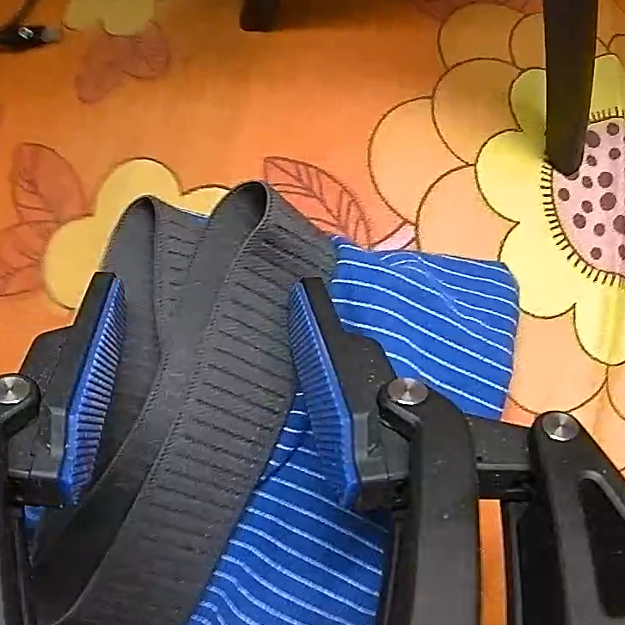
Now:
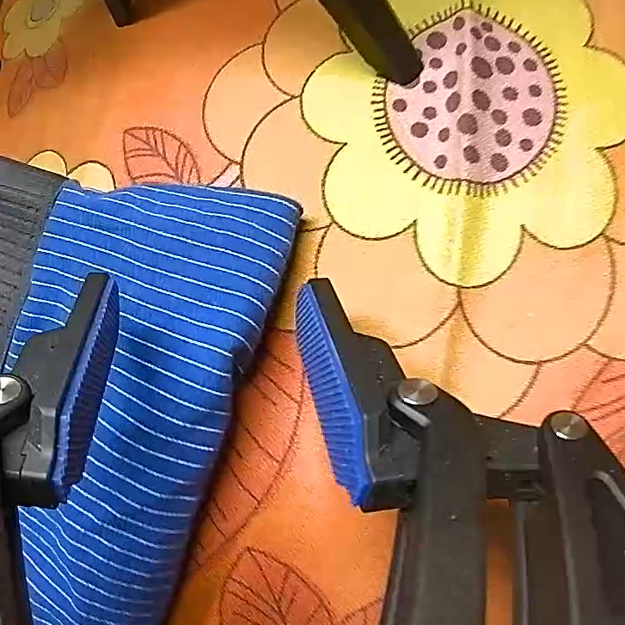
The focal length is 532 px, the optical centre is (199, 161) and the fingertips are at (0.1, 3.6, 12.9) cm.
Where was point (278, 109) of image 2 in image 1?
[452, 174]
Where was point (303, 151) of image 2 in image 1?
[479, 223]
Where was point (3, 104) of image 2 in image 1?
[70, 85]
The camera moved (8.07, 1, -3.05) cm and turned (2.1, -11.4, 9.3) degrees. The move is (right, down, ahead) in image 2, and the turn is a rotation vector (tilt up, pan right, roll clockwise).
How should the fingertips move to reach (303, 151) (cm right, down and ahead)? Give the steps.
In image 1: (479, 223)
Lens distortion: too large to triangulate
Estimated depth ≈ 15.2 cm
Right of the camera = (x − centre x) × depth ÷ focal length = (303 − 199) × 15.2 ÷ 532 = 3.0 cm
Down from the camera = (y − centre y) × depth ÷ focal length = (151 − 161) × 15.2 ÷ 532 = -0.3 cm
Offset = (right, down, depth) − fingertips = (3.0, -0.3, 15.2) − (0.1, 3.6, 12.9) = (2.9, -3.9, 2.3) cm
Is that point where the fingertips would close? no
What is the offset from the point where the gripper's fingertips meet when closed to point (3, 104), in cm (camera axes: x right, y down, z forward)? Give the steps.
In image 1: (70, 85)
Lens distortion: small
Without the rotation = (70, 85) rotated by (-2.1, 11.4, -9.3) degrees = (170, 119)
Disparity in x = 170 − 3 = 167 px
Pixels from centre = 170 − 199 = -29 px
Depth = (focal length × move right − pixels from centre × move ahead) ÷ disparity = (532 × 8.07 − (-29) × (-3.05)) ÷ 167 = (4293.24 − 88.45) ÷ 167 = 4204.79 ÷ 167 = 25.2 cm
Right of the camera ≈ -9.7 cm
Down from the camera ≈ -2.9 cm
Offset = (right, down, depth) − fingertips = (-9.7, -2.9, 25.2) − (0.1, 3.6, 12.9) = (-9.8, -6.5, 12.3) cm
Is that point where the fingertips would close? no
